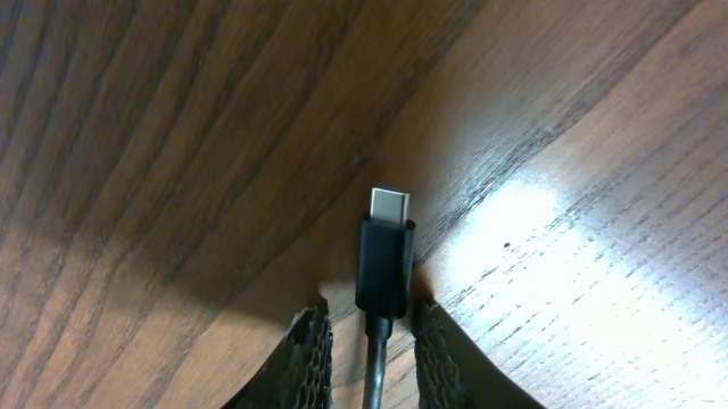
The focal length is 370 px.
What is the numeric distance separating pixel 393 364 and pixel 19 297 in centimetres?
10.1

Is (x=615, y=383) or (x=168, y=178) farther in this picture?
(x=615, y=383)

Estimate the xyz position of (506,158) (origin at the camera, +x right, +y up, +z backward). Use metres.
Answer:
(0.030, 0.009, -0.077)

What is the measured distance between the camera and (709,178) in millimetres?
78

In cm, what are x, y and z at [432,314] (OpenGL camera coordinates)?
(1.6, -2.5, -8.4)

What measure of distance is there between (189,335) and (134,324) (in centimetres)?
1.5

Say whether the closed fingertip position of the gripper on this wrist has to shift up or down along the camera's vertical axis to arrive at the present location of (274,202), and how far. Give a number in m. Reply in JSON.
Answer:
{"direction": "up", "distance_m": 0.035}

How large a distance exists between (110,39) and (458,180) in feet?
0.24

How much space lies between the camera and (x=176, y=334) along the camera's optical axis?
0.330ft

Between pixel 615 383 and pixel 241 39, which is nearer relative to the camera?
pixel 241 39

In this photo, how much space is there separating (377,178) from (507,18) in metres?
0.04

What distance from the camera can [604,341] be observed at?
0.324ft

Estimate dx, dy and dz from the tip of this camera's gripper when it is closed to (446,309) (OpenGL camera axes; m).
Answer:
(0.022, 0.007, 0.000)

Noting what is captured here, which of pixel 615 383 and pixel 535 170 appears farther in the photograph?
pixel 615 383

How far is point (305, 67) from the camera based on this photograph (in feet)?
0.23

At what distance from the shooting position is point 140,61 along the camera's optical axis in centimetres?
7.0

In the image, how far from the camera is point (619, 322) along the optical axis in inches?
3.77

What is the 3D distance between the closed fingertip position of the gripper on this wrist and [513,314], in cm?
4.0

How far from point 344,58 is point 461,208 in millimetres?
40

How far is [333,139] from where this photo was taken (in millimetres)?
76

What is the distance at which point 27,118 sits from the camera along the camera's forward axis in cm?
7.5

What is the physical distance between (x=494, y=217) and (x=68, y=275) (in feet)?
0.35

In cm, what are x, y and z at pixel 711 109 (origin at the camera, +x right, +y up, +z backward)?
(6.8, 1.8, -7.1)

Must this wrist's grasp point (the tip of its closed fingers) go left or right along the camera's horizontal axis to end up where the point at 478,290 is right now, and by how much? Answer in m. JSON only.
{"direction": "right", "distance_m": 0.029}

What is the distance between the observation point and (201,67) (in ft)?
0.23
